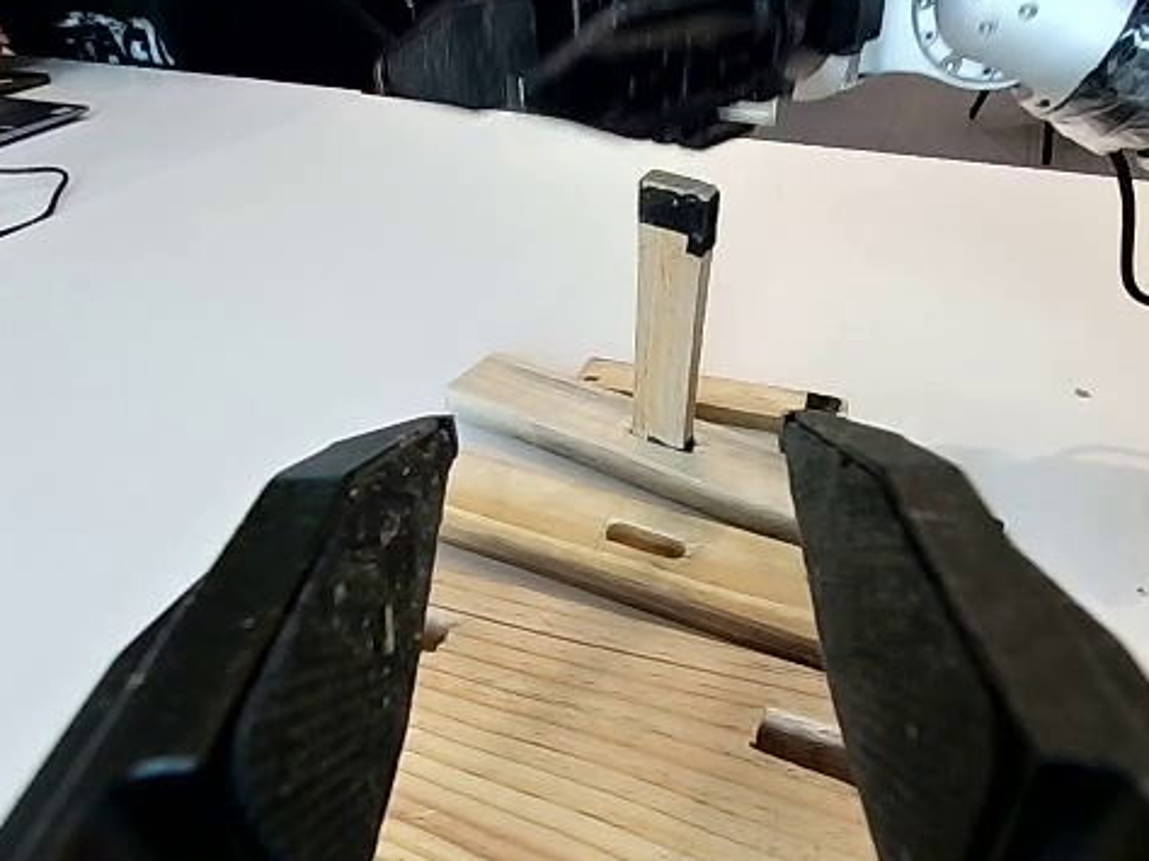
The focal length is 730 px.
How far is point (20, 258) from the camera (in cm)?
49.4
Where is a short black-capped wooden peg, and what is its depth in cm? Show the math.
Position in the image: (672, 316)
Edges: (672, 447), (679, 175)
Size in the image = √((679 − 672)² + (447 − 175)²) = 272 px
True size ≈ 10.9 cm
Distance = focal length × true size / size in the image = 730 × 10.9 / 272 = 29.3 cm
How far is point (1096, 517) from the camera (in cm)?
30.5
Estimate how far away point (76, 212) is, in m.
0.55
